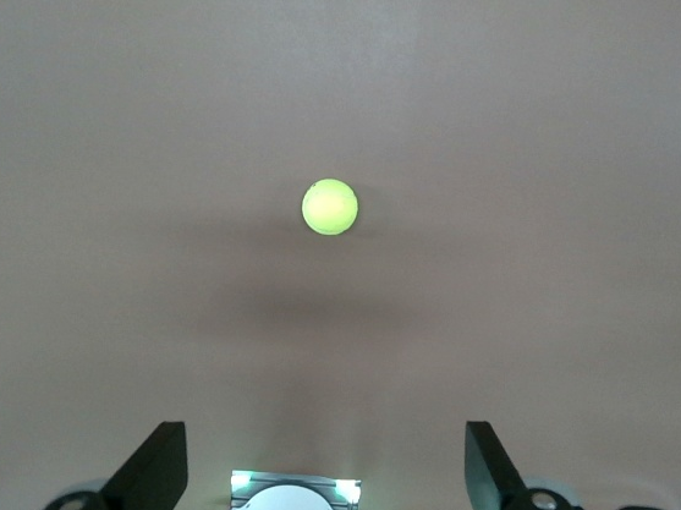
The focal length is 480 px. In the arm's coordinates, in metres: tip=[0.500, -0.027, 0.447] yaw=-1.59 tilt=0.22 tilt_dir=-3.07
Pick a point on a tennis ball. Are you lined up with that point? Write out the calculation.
Tennis ball: pixel (330, 204)
Going straight down, the gripper lands at: (340, 198)
Offset right in the picture ≈ -0.012 m
Offset up in the picture ≈ -0.007 m
Picture right, in the arm's axes = (cos(yaw), sin(yaw)) = (cos(-1.59), sin(-1.59)) = (-0.019, -1.000)
Picture up, in the arm's axes = (-sin(yaw), cos(yaw)) = (1.000, -0.019)
Move = offset right × picture right + offset up × picture up = -0.012 × (-0.019, -1.000) + (-0.007) × (1.000, -0.019) = (-0.007, 0.012) m
Goal = tip + move = (0.500, -0.027) + (-0.007, 0.012) = (0.493, -0.015) m
Distance to move = √((-0.007)² + 0.012²) = 0.014 m
Lined up (within 0.02 m)? 0.014 < 0.02, so yes
